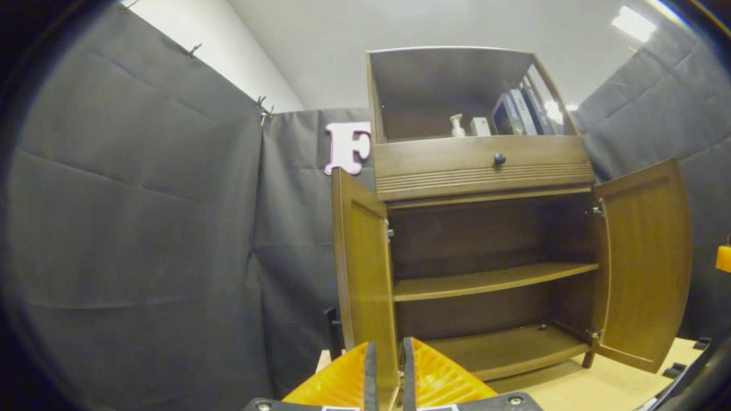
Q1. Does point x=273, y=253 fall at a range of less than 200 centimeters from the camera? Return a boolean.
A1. true

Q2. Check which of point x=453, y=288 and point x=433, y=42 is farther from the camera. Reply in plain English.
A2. In terms of distance to the camera, between point x=453, y=288 and point x=433, y=42 the larger belongs to point x=433, y=42.

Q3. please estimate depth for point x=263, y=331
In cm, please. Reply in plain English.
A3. Point x=263, y=331 lies at roughly 93.1 centimeters from the camera.

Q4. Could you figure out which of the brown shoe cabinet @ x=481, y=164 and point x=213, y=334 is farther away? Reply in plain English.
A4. Of the brown shoe cabinet @ x=481, y=164 and point x=213, y=334, the one sitting further away is point x=213, y=334.

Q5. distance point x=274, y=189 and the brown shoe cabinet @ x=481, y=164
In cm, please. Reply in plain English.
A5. Point x=274, y=189 and the brown shoe cabinet @ x=481, y=164 sit about 99.3 centimeters from each other.

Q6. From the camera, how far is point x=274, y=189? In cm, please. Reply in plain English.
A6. The camera sees point x=274, y=189 at a depth of 123.1 centimeters.

